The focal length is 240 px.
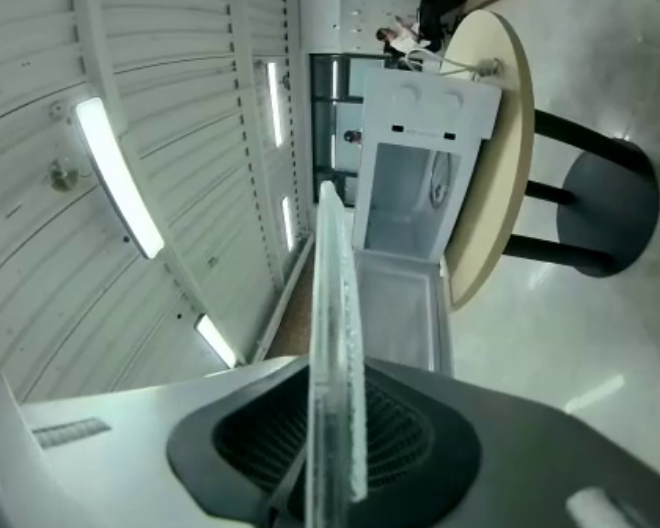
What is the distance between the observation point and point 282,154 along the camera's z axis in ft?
15.072

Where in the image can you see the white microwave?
(414, 183)

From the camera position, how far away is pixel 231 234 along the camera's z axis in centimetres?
352.8

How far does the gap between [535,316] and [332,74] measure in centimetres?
548.5

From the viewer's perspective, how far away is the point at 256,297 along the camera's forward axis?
16.009 ft

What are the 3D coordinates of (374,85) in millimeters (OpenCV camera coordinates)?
(85, -331, 366)

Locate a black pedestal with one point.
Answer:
[607,212]

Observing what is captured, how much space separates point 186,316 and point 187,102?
102.02 inches

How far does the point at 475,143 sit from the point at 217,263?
3.517 meters

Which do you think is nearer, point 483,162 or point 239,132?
point 483,162

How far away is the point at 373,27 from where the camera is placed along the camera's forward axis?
2.940m

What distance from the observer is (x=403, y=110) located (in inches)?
15.44

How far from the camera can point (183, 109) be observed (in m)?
1.954

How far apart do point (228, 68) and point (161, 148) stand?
153.1 centimetres

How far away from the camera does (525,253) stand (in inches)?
27.27

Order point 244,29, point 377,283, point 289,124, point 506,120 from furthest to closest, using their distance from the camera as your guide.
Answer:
point 289,124 → point 244,29 → point 377,283 → point 506,120

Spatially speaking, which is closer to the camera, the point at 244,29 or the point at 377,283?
the point at 377,283

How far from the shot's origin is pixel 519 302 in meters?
1.303

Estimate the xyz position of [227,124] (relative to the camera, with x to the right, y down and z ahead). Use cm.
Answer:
(-140.1, -186.0, 272.2)
